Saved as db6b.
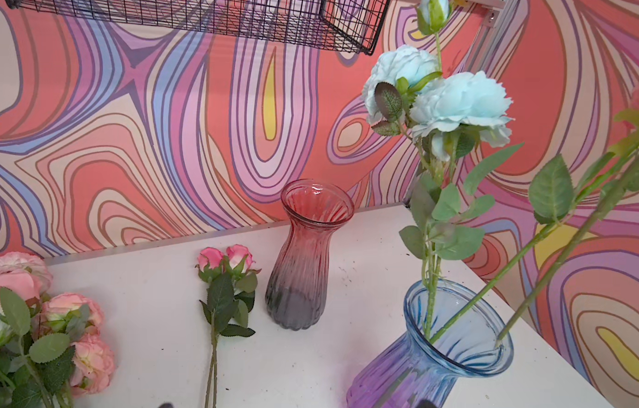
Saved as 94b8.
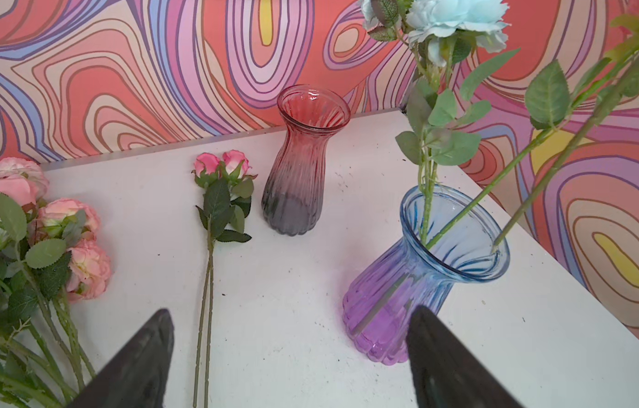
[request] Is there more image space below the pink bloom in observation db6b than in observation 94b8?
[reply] No.
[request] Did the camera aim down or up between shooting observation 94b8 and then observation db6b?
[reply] Up.
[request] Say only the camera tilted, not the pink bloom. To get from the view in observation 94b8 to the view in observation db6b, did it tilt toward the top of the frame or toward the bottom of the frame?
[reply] Toward the top of the frame.
